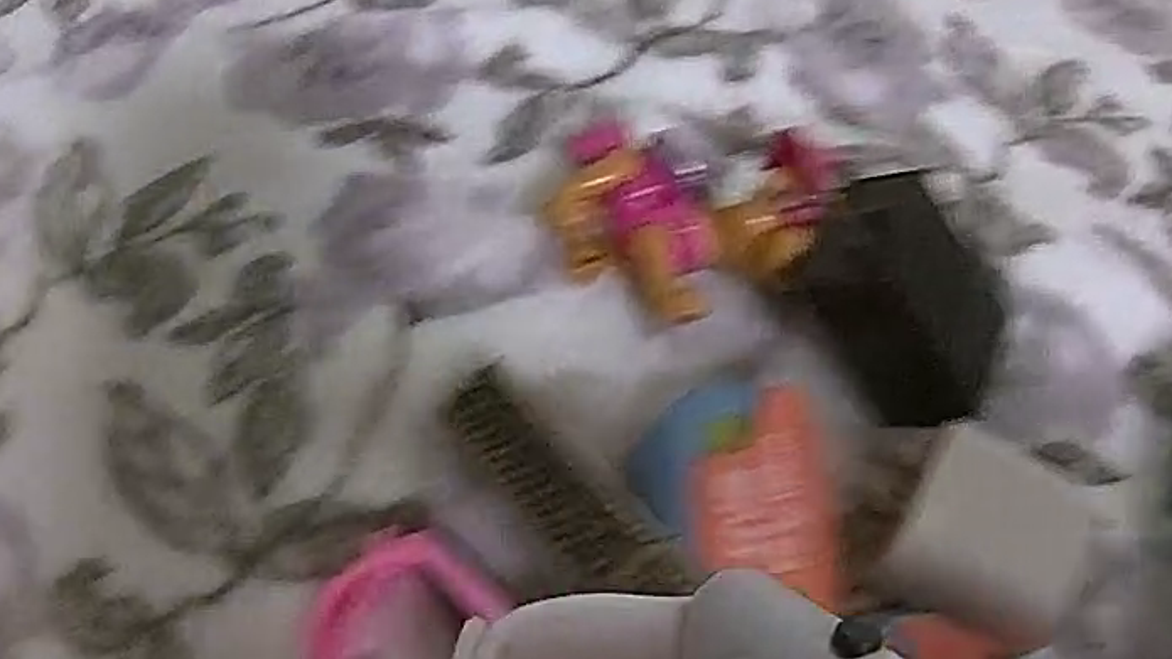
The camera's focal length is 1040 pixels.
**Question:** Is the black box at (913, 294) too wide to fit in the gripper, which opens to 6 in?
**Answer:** No.

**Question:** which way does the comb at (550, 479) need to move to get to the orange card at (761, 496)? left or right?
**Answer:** Right.

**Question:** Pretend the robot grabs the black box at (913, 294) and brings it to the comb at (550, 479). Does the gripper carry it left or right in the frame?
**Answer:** Left.

